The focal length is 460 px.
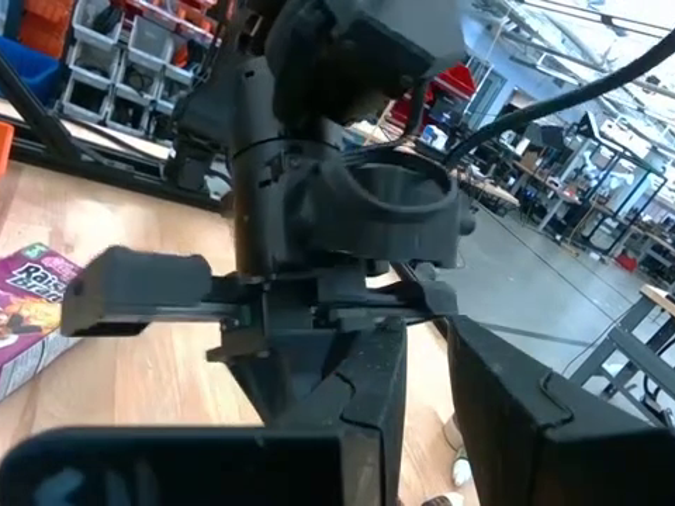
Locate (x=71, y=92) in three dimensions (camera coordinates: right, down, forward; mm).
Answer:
(-1086, -661, 1970)

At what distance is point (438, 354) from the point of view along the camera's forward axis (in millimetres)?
623

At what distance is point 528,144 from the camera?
495.4cm

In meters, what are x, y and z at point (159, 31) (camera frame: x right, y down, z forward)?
(-0.729, -0.916, 1.952)

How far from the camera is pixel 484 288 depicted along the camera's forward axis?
340.7 cm

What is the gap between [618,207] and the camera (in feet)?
15.596

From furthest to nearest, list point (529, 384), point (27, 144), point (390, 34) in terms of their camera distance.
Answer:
1. point (27, 144)
2. point (390, 34)
3. point (529, 384)

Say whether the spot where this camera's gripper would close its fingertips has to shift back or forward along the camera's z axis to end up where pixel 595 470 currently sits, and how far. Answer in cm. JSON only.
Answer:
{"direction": "back", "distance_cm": 6.5}

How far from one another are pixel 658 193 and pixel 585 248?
93.8 cm

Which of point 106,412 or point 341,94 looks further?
point 106,412

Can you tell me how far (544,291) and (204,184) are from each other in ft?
13.256

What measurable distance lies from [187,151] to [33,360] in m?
0.366

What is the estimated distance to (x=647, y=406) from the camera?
2505mm

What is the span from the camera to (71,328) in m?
0.161

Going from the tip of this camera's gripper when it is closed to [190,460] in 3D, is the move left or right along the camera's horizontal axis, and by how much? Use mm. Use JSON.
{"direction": "left", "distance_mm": 32}

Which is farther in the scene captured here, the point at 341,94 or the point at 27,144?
the point at 27,144

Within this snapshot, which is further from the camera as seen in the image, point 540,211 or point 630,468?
point 540,211

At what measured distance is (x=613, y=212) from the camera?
15.642 feet

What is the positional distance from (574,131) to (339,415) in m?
5.627

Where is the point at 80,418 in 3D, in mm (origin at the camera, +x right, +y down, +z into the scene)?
(-173, 112, 324)

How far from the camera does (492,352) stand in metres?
0.080

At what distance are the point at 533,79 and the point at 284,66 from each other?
18.125 feet

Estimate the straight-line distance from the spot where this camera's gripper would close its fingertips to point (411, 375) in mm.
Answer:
466

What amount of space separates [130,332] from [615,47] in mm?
5690

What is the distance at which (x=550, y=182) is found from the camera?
4976 millimetres

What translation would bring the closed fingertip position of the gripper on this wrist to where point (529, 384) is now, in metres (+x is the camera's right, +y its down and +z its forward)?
(0.008, 0.001, -0.041)

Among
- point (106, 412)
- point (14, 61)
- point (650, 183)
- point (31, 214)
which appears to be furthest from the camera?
point (650, 183)
